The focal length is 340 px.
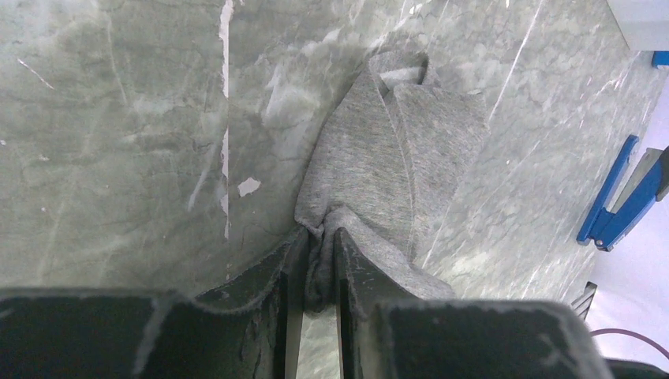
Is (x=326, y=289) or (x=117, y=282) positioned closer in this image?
(x=117, y=282)

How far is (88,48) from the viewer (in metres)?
0.089

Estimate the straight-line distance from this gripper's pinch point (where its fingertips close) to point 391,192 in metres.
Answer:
0.039

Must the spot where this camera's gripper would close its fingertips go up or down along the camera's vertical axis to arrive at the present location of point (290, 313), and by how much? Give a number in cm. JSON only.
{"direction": "down", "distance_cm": 1.8}

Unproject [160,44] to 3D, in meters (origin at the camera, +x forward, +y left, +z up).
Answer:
(0.098, 0.050, 0.043)

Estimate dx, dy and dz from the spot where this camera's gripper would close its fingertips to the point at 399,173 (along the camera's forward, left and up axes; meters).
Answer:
(0.006, -0.036, 0.026)

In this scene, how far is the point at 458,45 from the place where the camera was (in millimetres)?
177

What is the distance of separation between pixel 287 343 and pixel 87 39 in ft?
0.316

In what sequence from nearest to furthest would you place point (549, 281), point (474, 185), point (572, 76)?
point (474, 185), point (572, 76), point (549, 281)

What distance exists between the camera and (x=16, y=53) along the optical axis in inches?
3.20

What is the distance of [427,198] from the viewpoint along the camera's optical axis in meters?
0.193

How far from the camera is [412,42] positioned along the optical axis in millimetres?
157

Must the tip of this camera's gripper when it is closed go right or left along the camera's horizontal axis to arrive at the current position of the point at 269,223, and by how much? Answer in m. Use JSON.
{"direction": "left", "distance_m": 0.020}

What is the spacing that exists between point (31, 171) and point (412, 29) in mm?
150

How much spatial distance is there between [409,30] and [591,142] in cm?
30.4

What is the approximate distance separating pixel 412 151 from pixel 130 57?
12.7 centimetres

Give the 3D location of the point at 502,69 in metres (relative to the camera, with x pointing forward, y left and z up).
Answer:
(0.208, -0.104, 0.075)

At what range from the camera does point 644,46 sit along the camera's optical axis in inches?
12.46

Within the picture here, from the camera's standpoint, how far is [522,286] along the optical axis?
1.174 ft

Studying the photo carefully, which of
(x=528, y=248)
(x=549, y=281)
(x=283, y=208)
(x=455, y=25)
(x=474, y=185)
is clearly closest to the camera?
(x=283, y=208)

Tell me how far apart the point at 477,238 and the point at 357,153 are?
0.159 meters

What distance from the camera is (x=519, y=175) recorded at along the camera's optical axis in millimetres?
269

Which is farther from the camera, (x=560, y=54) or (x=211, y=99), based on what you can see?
(x=560, y=54)

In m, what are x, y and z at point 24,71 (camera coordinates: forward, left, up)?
(0.083, 0.076, 0.030)

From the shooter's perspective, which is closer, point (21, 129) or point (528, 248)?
point (21, 129)

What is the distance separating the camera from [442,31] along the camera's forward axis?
0.167 m

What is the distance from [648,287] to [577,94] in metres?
0.450
